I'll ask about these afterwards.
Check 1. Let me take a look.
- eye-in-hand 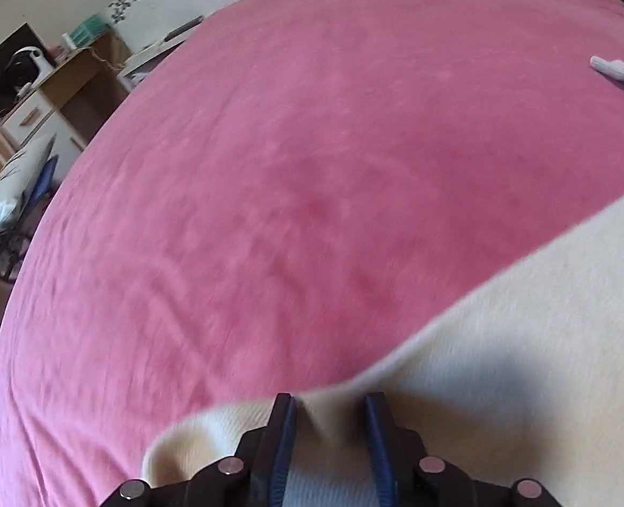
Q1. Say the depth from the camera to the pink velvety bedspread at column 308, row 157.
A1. The pink velvety bedspread at column 308, row 157 lies at roughly 178mm from the camera.

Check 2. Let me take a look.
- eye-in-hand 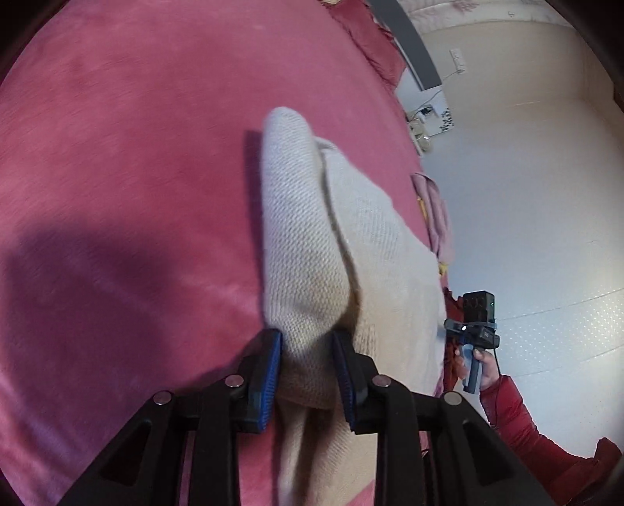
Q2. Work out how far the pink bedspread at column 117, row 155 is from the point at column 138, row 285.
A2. A string stretched from the pink bedspread at column 117, row 155 to the point at column 138, row 285 would measure 52mm.

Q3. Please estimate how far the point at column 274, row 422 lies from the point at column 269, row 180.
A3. Straight-line distance, the point at column 274, row 422 to the point at column 269, row 180: 124mm.

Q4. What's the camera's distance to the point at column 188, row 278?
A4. The point at column 188, row 278 appears at a camera distance of 85mm.

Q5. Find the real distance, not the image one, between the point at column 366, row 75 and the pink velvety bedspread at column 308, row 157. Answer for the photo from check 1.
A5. The vector from the point at column 366, row 75 to the pink velvety bedspread at column 308, row 157 has a length of 97mm.

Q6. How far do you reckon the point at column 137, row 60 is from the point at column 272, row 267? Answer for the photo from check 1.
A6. The straight-line distance between the point at column 137, row 60 and the point at column 272, row 267 is 2033mm.

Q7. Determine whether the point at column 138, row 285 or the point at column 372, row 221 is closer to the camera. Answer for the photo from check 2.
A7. Weighing the point at column 138, row 285 against the point at column 372, row 221 for camera distance, the nearer is the point at column 138, row 285.

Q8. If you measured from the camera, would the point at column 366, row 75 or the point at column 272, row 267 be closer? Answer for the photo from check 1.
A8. Of the point at column 366, row 75 and the point at column 272, row 267, the one in front from the camera's view is the point at column 272, row 267.

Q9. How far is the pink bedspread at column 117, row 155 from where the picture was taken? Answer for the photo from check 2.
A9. From the lens, the pink bedspread at column 117, row 155 is about 64mm away.

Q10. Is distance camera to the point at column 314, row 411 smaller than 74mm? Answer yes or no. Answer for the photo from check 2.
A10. no

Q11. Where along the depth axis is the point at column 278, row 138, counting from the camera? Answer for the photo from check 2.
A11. The point at column 278, row 138 appears at a camera distance of 119mm.

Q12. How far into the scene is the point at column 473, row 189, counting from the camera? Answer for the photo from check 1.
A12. The estimated depth of the point at column 473, row 189 from the camera is 132mm.

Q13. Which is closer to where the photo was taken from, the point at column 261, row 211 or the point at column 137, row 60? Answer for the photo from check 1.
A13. For the point at column 261, row 211 versus the point at column 137, row 60, closer to the camera is the point at column 261, row 211.

